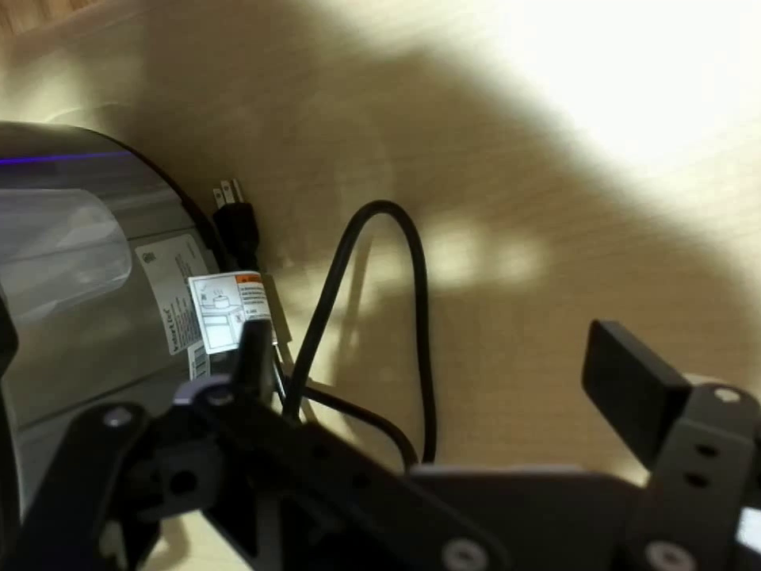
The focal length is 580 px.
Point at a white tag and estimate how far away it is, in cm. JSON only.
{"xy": [171, 258], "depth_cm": 32.1}
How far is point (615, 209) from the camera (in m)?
0.316
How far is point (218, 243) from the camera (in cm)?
37.3
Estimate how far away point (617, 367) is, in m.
0.144
